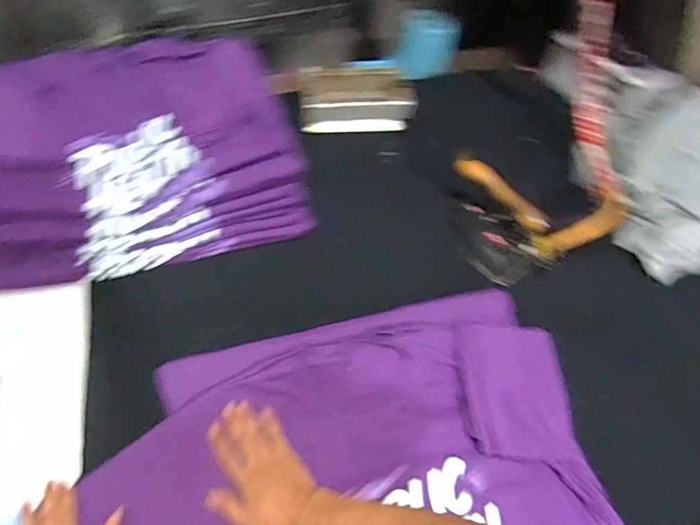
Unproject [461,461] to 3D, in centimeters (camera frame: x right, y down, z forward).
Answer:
(15.0, 27.3, 63.1)

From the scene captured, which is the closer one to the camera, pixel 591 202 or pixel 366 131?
pixel 591 202

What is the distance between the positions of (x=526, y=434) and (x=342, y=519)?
0.308 metres

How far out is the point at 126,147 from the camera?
2.329ft

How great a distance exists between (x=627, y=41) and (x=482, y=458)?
0.867 m

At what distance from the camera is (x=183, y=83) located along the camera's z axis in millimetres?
751

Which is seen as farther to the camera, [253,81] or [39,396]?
[253,81]

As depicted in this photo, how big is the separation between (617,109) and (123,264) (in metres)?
1.025

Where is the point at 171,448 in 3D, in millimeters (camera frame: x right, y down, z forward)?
(-237, 246, 568)

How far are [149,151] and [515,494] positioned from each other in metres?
0.744

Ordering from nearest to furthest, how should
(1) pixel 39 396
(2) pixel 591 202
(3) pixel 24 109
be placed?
(1) pixel 39 396, (3) pixel 24 109, (2) pixel 591 202

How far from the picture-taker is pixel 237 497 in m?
0.546

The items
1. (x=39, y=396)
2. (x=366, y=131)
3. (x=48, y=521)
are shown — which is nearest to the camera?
(x=48, y=521)

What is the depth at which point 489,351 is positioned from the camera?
693 millimetres

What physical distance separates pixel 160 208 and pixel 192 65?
0.276m

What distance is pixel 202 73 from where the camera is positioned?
75.9 centimetres

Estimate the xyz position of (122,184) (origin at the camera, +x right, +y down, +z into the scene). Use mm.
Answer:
(-371, -127, 691)

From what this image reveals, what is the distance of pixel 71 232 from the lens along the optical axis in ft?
2.193

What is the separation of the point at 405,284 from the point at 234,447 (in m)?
0.480

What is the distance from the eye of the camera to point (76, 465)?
0.562 metres

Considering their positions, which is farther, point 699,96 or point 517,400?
point 699,96

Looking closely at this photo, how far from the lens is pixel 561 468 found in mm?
636

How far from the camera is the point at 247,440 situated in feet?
1.933
